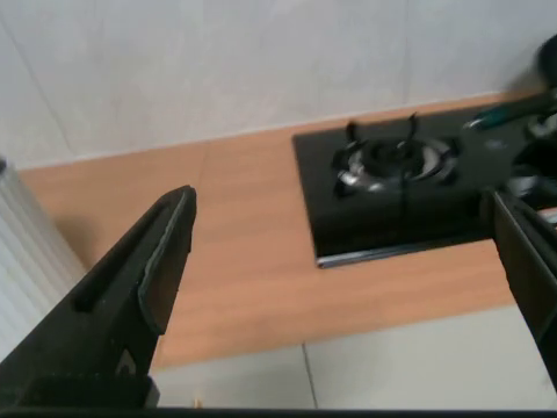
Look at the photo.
In the comparison between the hob at x=431, y=187 and point x=24, y=222, the closer to the camera is point x=24, y=222.
Between the hob at x=431, y=187 and point x=234, y=377, the distance is 39.4 cm.
By my estimate, point x=151, y=112 is 88.5 cm from the camera.
Of point x=234, y=377 and point x=208, y=194, the one farther from the camera is point x=208, y=194.
